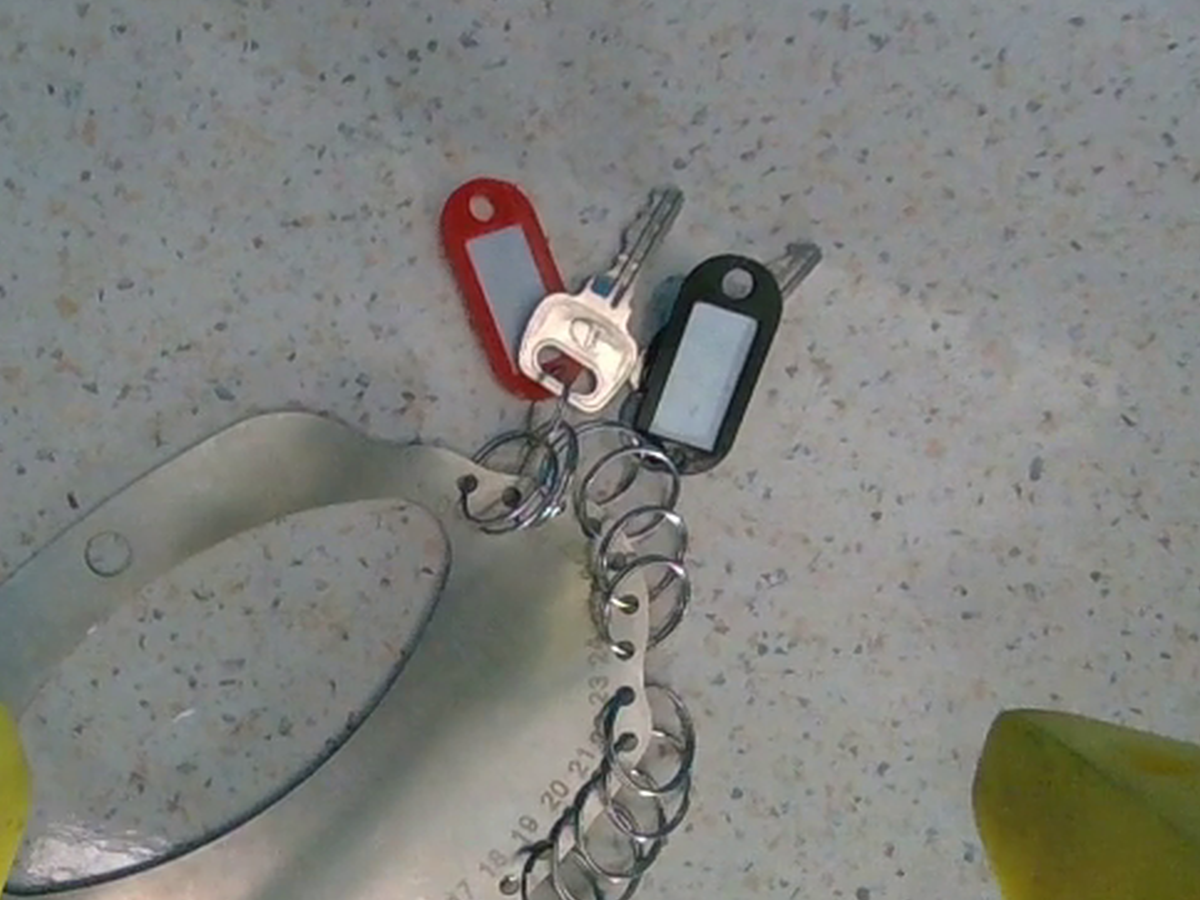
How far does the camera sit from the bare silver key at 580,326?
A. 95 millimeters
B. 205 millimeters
B.

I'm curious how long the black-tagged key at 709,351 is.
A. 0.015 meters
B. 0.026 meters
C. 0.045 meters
C.

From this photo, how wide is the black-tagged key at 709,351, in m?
0.024 meters.

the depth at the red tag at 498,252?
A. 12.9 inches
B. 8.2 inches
B.

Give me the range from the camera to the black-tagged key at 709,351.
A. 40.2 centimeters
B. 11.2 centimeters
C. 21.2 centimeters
C.

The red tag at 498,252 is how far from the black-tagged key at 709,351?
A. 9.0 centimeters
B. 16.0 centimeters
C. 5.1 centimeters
C.

